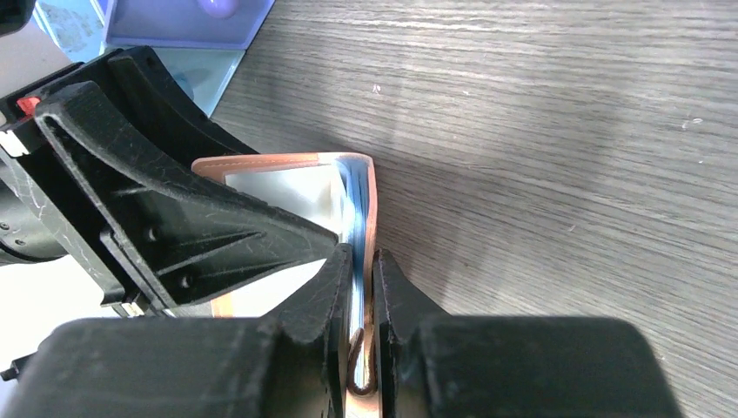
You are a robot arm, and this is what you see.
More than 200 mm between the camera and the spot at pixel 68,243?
Nope.
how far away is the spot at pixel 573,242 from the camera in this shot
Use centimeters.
14.1 cm.
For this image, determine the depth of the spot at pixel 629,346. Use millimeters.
33 mm.
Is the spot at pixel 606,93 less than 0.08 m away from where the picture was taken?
Nope.
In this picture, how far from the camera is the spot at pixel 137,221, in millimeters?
148 mm.
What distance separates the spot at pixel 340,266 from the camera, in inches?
4.5 in.
